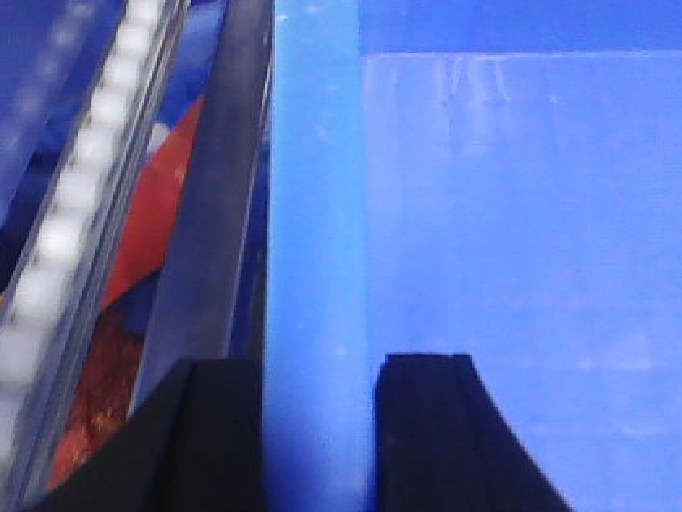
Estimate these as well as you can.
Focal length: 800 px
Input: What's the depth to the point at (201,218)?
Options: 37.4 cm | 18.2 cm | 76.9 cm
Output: 37.4 cm
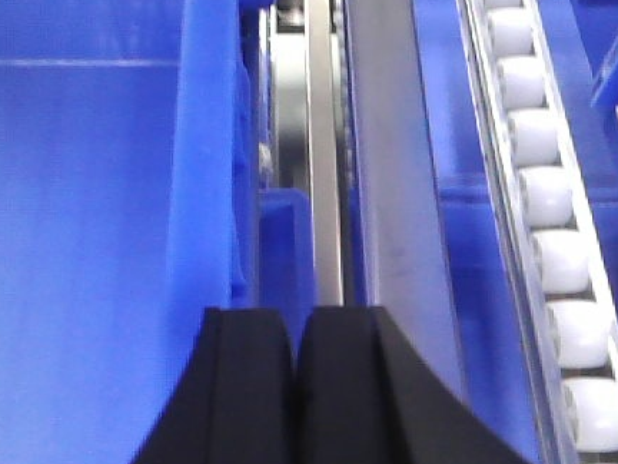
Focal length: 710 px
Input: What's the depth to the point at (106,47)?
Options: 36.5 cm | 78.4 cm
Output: 36.5 cm
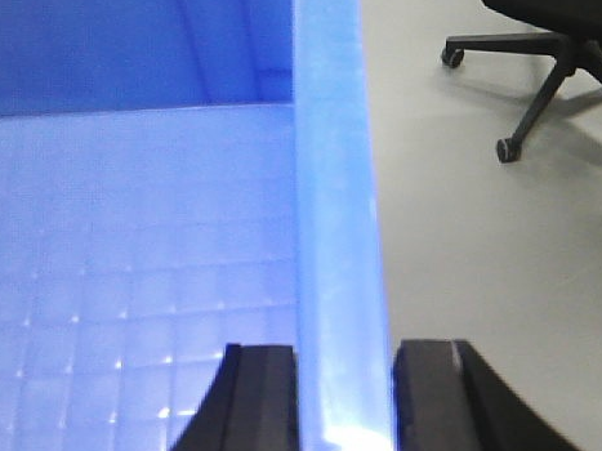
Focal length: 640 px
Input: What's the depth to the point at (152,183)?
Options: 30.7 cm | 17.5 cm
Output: 30.7 cm
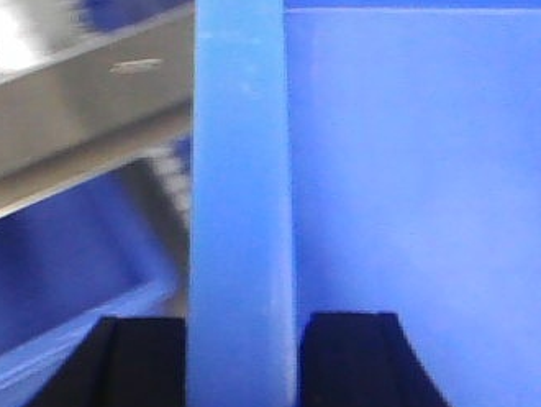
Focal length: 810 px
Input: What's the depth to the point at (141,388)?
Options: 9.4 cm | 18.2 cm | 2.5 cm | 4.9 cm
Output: 9.4 cm
